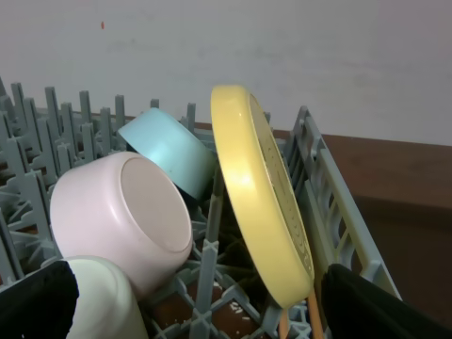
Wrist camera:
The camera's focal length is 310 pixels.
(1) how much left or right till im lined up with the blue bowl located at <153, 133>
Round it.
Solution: 0.04 m to the left.
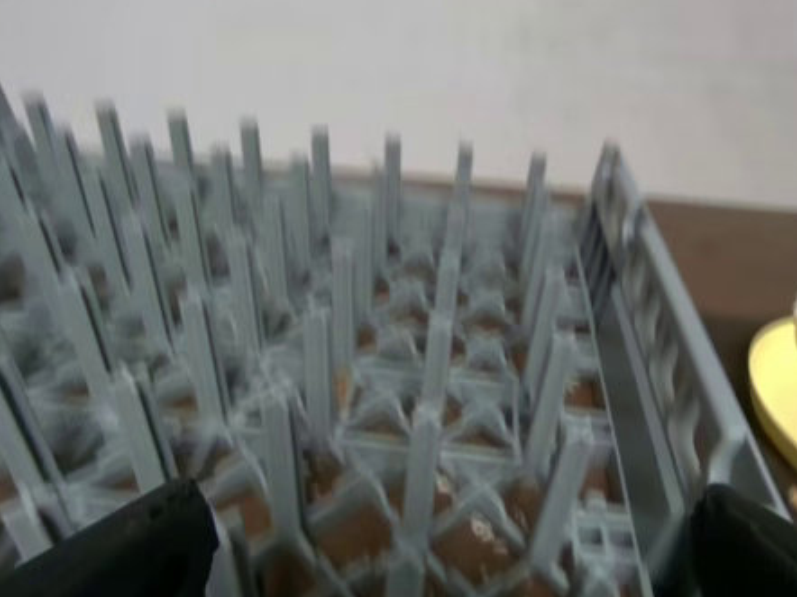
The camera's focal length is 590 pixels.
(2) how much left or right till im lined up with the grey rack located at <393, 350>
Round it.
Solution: 0.03 m to the left.
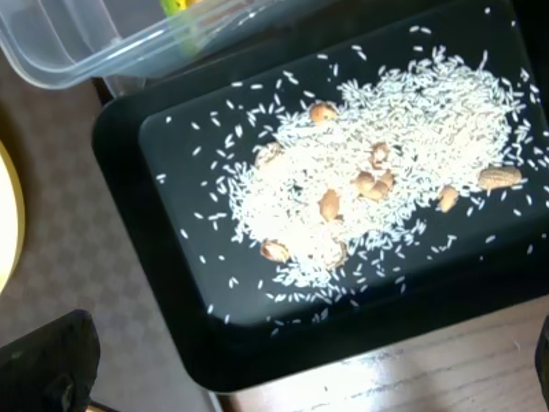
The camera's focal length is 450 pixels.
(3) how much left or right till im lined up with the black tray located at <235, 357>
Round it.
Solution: 0.05 m to the left.
